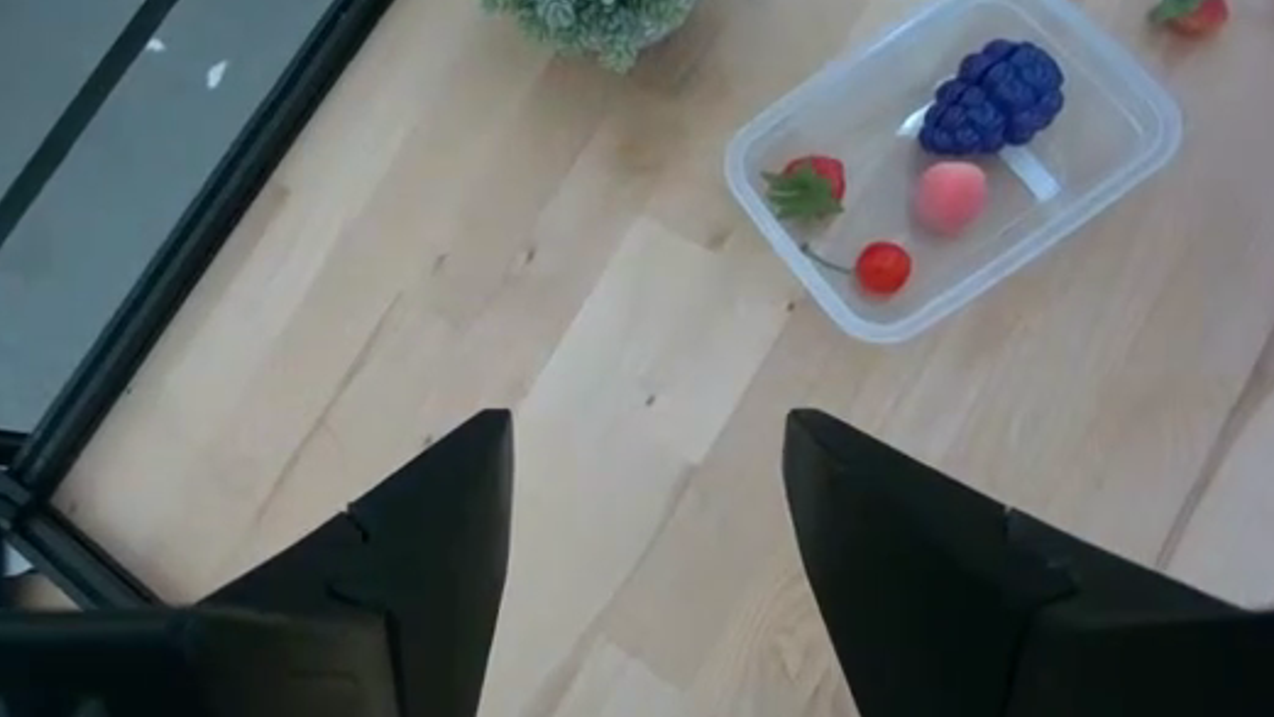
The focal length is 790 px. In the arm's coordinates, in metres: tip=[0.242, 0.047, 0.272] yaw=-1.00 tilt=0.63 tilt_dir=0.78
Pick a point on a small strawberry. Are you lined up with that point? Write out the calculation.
Small strawberry: pixel (808, 184)
Where the gripper would land if it went straight down: (694, 508)
Gap right in the image ≈ 0.060 m
Gap up in the image ≈ 0.148 m
Image right, in the arm's axes = (cos(yaw), sin(yaw)) = (cos(-1.00), sin(-1.00)) = (0.540, -0.841)
Image up, in the arm's axes = (-sin(yaw), cos(yaw)) = (0.841, 0.540)
Move = gap right * image right + gap up * image up = 0.060 * (0.540, -0.841) + 0.148 * (0.841, 0.540) = (0.157, 0.029) m
New position = tip + move = (0.242, 0.047) + (0.157, 0.029) = (0.399, 0.076) m
Length of the move = sqrt(0.157^2 + 0.029^2) = 0.160 m
Lined up (within 0.02 m)? 0.160 >= 0.02, so no
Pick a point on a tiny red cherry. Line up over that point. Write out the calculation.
Tiny red cherry: pixel (886, 265)
Where the gripper would land if it went straight down: (694, 508)
Gap right in the image ≈ 0.094 m
Gap up in the image ≈ 0.109 m
Image right, in the arm's axes = (cos(yaw), sin(yaw)) = (cos(-1.00), sin(-1.00)) = (0.540, -0.841)
Image up, in the arm's axes = (-sin(yaw), cos(yaw)) = (0.841, 0.540)
Move = gap right * image right + gap up * image up = 0.094 * (0.540, -0.841) + 0.109 * (0.841, 0.540) = (0.142, -0.020) m
New position = tip + move = (0.242, 0.047) + (0.142, -0.020) = (0.384, 0.027) m
Length of the move = sqrt(0.142^2 + (-0.020)^2) = 0.143 m
Lined up to begin with (within 0.02 m)? 0.143 >= 0.02, so no
